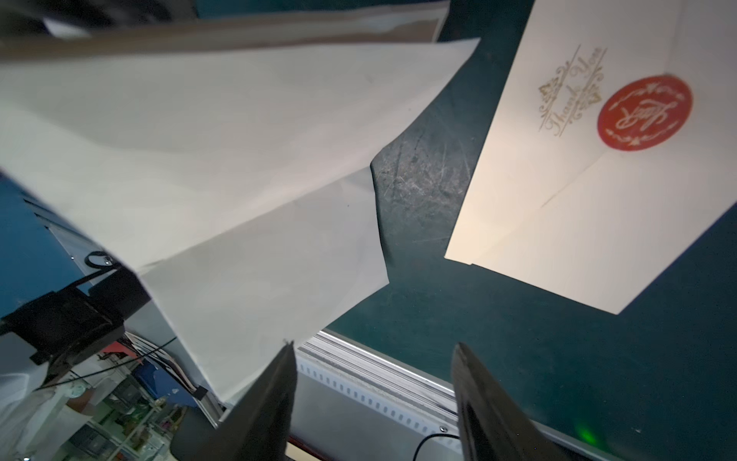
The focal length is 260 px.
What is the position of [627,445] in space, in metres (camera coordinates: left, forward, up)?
(-0.219, 0.220, -0.182)

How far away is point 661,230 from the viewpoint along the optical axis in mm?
134

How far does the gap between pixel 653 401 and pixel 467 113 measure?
0.787 ft

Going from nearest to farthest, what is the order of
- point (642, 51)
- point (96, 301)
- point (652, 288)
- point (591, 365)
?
point (642, 51)
point (652, 288)
point (591, 365)
point (96, 301)

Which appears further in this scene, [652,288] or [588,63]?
[652,288]

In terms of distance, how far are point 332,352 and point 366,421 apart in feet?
0.501

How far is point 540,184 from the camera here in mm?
144

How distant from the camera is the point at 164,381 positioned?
0.741 metres

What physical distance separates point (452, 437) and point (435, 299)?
0.220 meters

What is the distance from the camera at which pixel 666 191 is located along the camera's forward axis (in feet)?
0.412

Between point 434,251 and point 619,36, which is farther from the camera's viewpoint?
point 434,251

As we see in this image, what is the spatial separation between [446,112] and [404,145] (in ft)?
0.098

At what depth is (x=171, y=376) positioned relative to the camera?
2.298 ft

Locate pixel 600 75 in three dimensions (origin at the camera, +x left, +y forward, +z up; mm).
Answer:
(-103, 114, 58)

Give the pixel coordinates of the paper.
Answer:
(223, 167)

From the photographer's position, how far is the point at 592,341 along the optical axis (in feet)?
0.599

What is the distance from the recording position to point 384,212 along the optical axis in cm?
19.4

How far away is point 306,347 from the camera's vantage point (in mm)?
355
